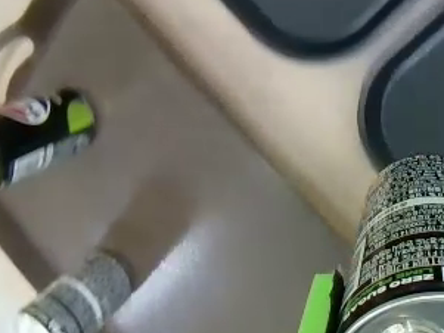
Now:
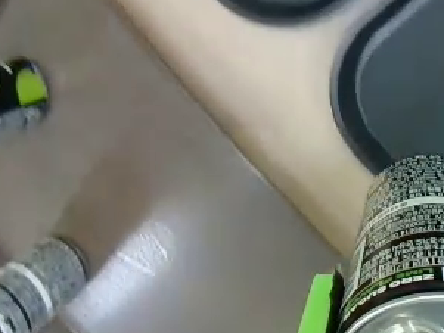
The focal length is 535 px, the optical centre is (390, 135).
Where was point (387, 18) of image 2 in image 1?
[409, 53]
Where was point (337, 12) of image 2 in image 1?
[363, 48]
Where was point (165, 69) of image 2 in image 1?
[207, 100]
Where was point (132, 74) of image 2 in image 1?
[175, 103]
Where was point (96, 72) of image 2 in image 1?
[141, 102]
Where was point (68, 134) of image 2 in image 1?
[115, 158]
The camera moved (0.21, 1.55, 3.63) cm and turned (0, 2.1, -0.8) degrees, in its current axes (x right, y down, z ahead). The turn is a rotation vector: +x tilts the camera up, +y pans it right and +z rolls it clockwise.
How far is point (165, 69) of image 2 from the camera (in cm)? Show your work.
Match in image 1: (207, 100)
Lens distortion: too large to triangulate
Depth by eye ≈ 32.5 cm
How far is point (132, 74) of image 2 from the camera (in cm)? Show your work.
Match in image 1: (175, 103)
Lens distortion: too large to triangulate
Depth by eye ≈ 32.7 cm
